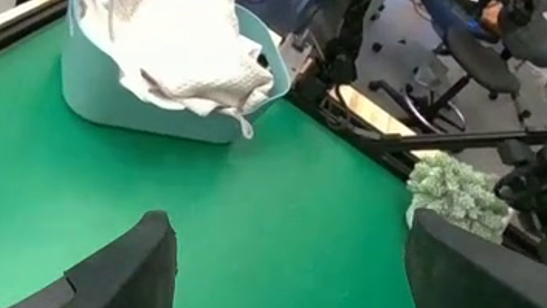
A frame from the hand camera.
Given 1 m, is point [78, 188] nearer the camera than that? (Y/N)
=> Y
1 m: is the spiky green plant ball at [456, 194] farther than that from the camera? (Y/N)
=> N
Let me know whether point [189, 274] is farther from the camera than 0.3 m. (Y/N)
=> Y
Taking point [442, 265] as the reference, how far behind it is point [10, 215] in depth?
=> Depth difference is 0.374 m.
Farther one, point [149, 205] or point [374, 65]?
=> Point [374, 65] is further away.
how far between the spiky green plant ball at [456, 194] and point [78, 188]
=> Around 0.505 m.
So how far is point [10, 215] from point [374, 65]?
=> My estimate is 3.027 m.
